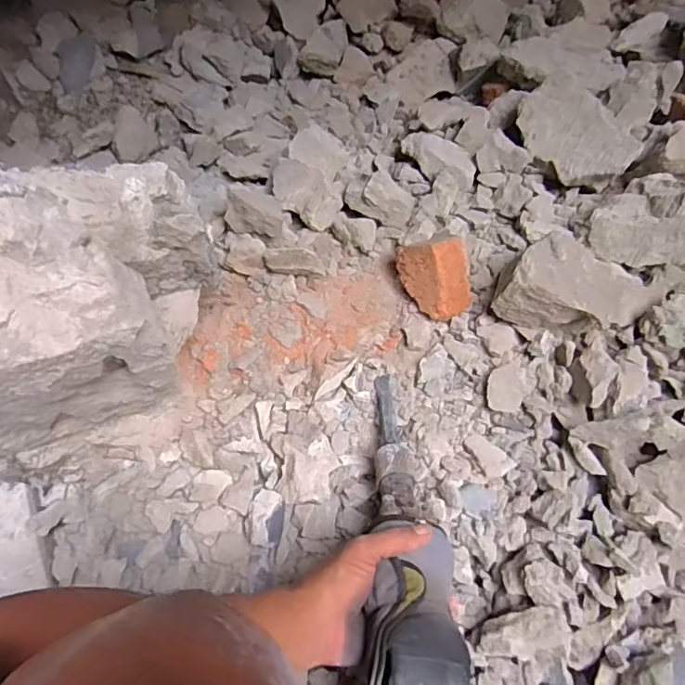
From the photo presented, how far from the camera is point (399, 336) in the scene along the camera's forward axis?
726mm

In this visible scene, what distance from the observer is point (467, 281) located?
0.713m

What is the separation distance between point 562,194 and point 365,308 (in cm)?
35.5

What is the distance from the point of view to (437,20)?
42.36 inches

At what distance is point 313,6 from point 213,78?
25.4 centimetres

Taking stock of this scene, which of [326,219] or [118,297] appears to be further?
[326,219]

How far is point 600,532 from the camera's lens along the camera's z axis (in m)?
0.618

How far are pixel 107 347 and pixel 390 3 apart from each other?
1015mm

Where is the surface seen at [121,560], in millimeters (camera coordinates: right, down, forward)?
(-243, 239, 595)

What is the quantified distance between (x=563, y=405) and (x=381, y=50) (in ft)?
2.710

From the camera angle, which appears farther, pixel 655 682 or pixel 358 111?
pixel 358 111

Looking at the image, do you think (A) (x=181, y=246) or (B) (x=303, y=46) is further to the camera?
(B) (x=303, y=46)

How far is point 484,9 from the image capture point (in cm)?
109.2

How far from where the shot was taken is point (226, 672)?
7.07 inches

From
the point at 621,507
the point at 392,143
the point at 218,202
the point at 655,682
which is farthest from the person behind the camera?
the point at 392,143

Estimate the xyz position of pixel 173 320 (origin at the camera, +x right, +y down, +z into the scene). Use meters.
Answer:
(-0.194, -0.025, 0.621)

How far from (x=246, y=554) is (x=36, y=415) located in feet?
0.853

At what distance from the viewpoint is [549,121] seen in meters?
0.807

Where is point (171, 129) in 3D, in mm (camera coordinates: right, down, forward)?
(-319, -397, 1011)

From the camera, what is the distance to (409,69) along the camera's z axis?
3.454 feet

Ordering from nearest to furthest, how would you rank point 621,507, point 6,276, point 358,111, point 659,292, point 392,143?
point 6,276, point 621,507, point 659,292, point 392,143, point 358,111

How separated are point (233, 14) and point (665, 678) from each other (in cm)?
131.1

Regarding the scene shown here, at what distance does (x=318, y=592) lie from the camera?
1.425ft
